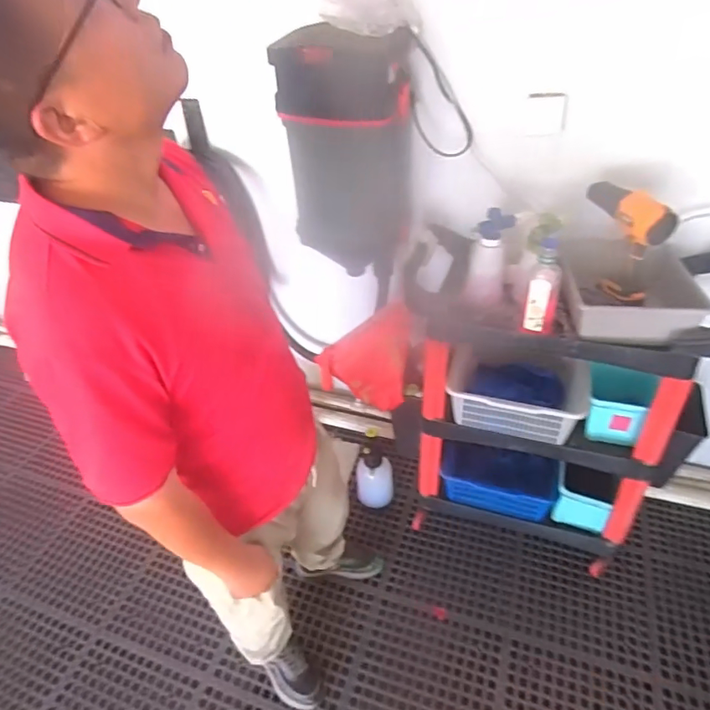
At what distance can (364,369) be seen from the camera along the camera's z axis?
1621 mm

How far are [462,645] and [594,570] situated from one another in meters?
0.48

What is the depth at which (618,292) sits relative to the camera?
1274 mm

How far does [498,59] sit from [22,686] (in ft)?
7.17

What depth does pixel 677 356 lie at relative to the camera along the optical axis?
1146mm

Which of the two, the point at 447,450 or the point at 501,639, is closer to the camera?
the point at 501,639

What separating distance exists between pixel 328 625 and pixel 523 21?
5.788ft

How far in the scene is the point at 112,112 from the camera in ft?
1.67

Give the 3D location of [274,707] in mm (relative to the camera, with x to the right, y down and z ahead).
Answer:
(-221, 965, 1395)

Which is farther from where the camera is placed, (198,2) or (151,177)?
(198,2)

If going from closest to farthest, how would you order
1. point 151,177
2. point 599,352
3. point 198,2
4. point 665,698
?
point 151,177
point 599,352
point 665,698
point 198,2

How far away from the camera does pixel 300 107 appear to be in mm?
1318

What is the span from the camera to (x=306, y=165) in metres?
1.47

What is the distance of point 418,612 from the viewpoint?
1.57m

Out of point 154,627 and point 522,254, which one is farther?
point 154,627

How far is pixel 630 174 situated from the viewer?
136.9cm

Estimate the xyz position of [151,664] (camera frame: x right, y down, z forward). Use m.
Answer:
(-0.604, 0.921, 1.519)

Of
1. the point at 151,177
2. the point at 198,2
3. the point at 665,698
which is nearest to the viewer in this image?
the point at 151,177

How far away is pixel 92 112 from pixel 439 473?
4.833 feet

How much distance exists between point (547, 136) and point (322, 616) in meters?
1.56

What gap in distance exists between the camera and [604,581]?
1590mm

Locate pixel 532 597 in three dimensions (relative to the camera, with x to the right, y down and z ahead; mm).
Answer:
(553, 757, 1593)

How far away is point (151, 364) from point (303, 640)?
1.27 meters
